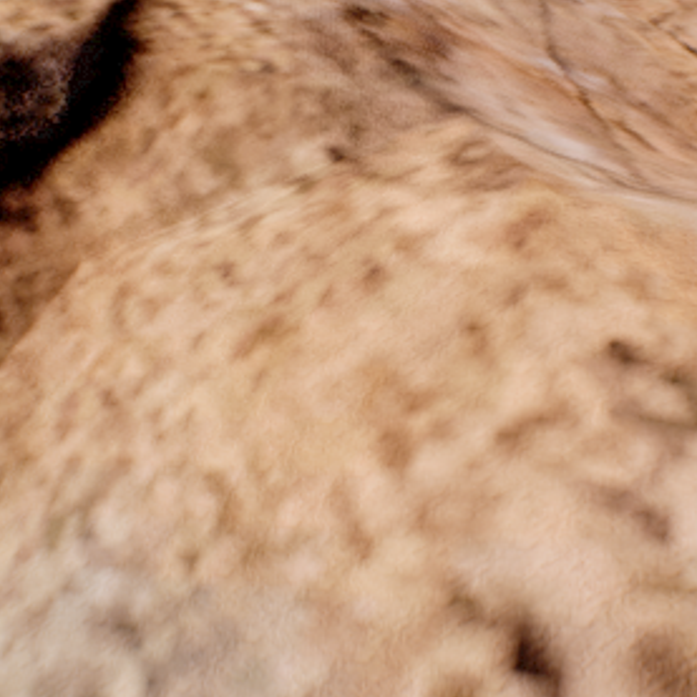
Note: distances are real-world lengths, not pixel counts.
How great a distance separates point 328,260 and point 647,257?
1280 millimetres

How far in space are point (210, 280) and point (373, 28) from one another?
2.26m

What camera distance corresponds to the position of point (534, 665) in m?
2.27

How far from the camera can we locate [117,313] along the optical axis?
3.77 m

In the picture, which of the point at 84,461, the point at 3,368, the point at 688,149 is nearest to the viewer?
the point at 84,461

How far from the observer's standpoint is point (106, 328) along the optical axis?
148 inches

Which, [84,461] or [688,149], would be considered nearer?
[84,461]

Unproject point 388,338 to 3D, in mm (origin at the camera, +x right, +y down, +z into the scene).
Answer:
(154, -53, 3009)

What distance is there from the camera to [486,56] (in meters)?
5.19

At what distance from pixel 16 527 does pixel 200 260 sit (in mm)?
1314

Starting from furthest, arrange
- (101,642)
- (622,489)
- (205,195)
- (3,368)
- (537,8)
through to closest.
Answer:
(537,8)
(205,195)
(3,368)
(101,642)
(622,489)

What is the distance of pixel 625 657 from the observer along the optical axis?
212 cm

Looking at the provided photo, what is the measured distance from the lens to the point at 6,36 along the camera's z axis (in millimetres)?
4419

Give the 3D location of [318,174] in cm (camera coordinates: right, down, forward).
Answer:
(-15, -91, 408)

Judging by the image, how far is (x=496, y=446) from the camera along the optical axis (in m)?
2.60

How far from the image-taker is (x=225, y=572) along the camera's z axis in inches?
114

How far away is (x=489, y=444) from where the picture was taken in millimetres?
2616

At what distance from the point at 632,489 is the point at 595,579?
0.93ft

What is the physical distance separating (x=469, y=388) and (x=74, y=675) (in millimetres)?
1696

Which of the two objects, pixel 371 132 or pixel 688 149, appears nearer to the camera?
pixel 371 132

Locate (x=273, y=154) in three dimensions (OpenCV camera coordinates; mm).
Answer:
(-401, -1051, 4230)

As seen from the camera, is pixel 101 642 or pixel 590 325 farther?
pixel 101 642

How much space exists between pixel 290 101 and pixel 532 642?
3.05 meters
